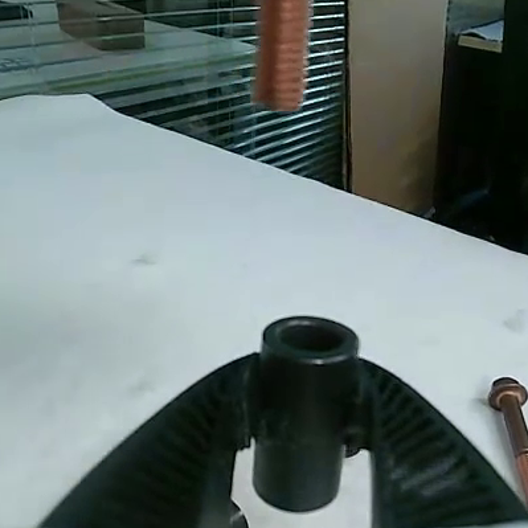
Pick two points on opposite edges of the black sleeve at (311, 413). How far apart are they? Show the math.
Actual size: about 2.1 cm
Edge pixels: (252, 416), (362, 412)
Size in the image = sqrt((362 - 252)^2 + (416 - 412)^2) = 110 px
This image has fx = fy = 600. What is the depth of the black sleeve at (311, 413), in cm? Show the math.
Distance from the camera = focal length * actual size / size in the image = 600 * 2.1 / 110 = 11.5 cm
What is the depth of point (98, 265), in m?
0.404
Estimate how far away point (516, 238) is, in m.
0.554
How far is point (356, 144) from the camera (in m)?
1.320
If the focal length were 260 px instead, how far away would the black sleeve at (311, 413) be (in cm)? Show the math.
Distance from the camera = focal length * actual size / size in the image = 260 * 2.1 / 110 = 5.0 cm
